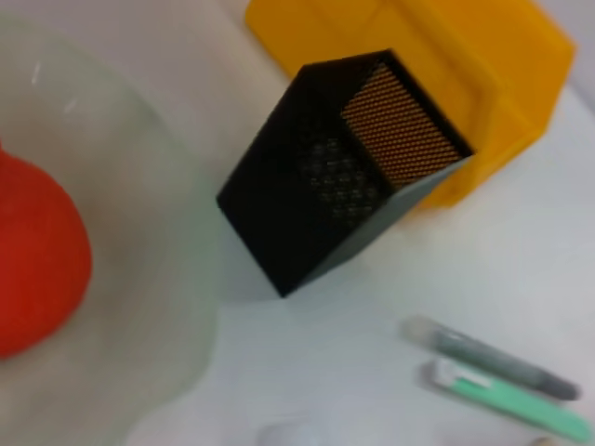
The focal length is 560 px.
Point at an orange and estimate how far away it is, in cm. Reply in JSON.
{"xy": [37, 269], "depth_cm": 20.8}
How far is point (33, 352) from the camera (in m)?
0.24
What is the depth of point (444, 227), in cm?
43.5
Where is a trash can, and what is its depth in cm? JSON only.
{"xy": [446, 56], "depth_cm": 33.5}
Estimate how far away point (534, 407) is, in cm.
36.7
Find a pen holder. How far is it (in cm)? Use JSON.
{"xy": [325, 186], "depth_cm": 26.9}
